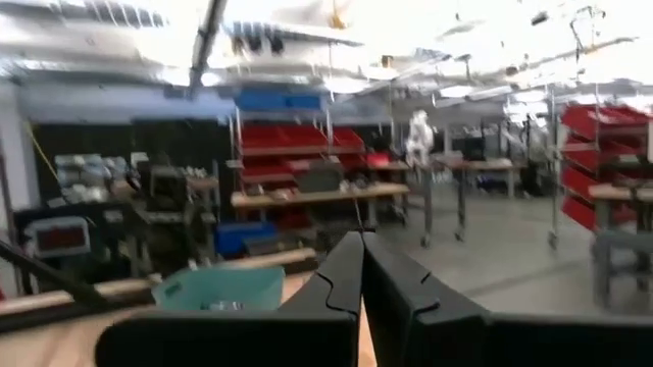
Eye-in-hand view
Find the depth of pixel column 238, row 110.
(A) 20.1 feet (B) 12.0 feet
(B)
How far back from the lens is pixel column 215, row 122?
(A) 2.9 feet (B) 6.0 feet (C) 1.4 feet (D) 12.6 feet
(D)
Tell me the distance between the camera and pixel column 460, row 43.
(A) 15.3 feet (B) 22.3 feet (C) 7.2 feet (D) 10.5 feet
(A)
Estimate depth: pixel column 131, row 50.
(A) 12.7 feet (B) 8.4 feet
(A)
